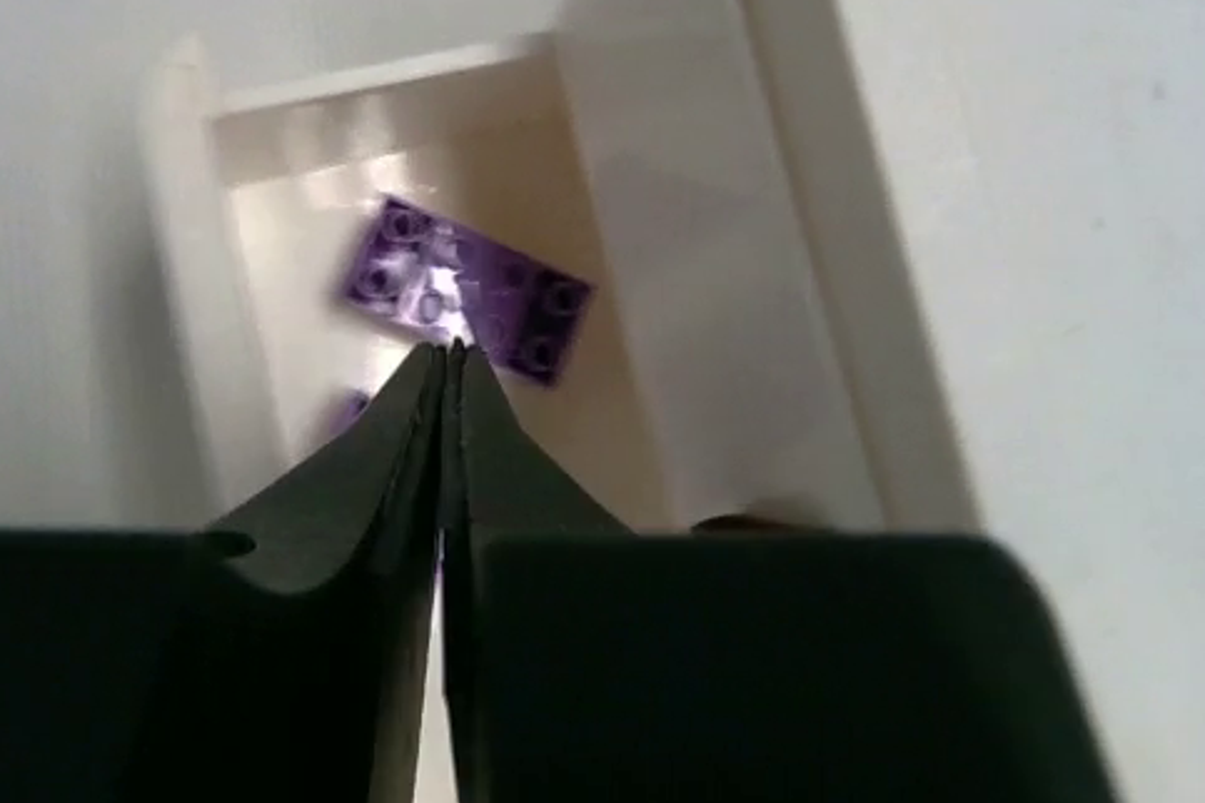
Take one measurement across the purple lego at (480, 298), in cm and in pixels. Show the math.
True size: about 6.3 cm
Edge pixels: (363, 246), (571, 338)
Apparent size = sqrt((571 - 363)^2 + (338 - 246)^2) = 227 px
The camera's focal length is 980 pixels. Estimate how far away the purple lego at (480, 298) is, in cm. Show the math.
Depth = focal length * true size / apparent size = 980 * 6.3 / 227 = 27.2 cm
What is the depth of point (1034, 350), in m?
0.136
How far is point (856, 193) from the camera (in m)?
0.140
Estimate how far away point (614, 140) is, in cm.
21.2
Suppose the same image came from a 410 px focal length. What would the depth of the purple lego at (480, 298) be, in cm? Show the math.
Depth = focal length * true size / apparent size = 410 * 6.3 / 227 = 11.4 cm
